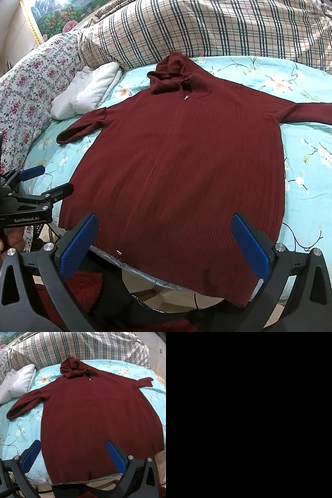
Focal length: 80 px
Could you check which is nearer to the camera, pixel x=139, y=429 or pixel x=30, y=358?
=> Pixel x=139, y=429
distance from camera to the folded white towel at x=15, y=388?
=> 316 millimeters
I want to know how far pixel x=96, y=383 is from the folded white towel at x=15, y=388.
=> 468 millimeters
What's the straight distance from the light blue flowered sheet at x=11, y=434 over to pixel x=111, y=446?
=> 341 millimeters
how far away is pixel x=94, y=352 from the camera in this shot
=> 490 millimeters
camera to the light blue flowered sheet at x=11, y=434 distance pls
=> 209 millimeters
